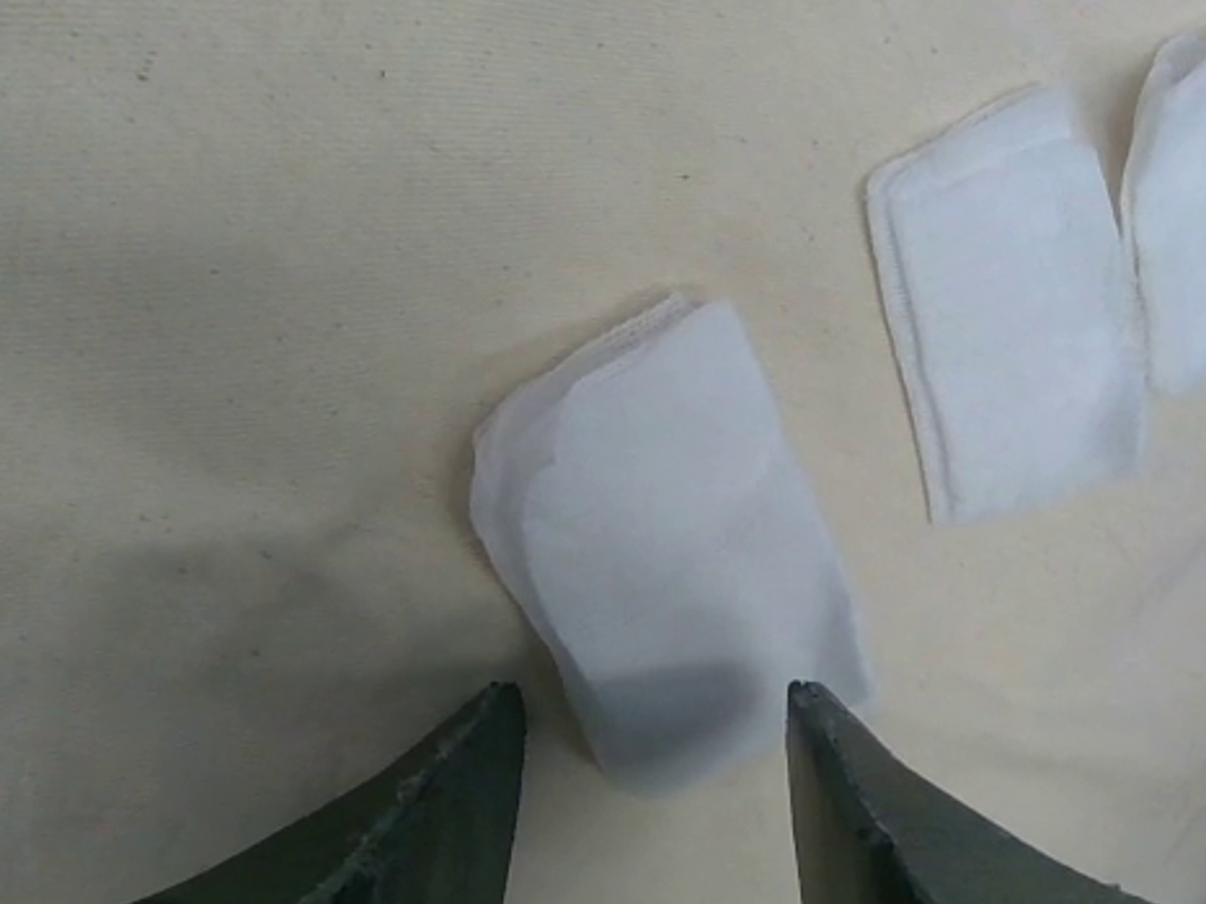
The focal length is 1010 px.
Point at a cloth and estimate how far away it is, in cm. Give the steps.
Location: (995, 238)
Edge pixels: (968, 123), (1052, 498)
Span in pixels = sqrt((1052 - 968)^2 + (498 - 123)^2) = 384 px
True span: about 7.2 cm
Distance from the camera = focal length * true span / span in pixels = 1010 * 7.2 / 384 = 18.9 cm
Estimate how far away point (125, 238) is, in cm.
11.0
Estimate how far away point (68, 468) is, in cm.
11.1
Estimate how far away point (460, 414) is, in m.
0.135
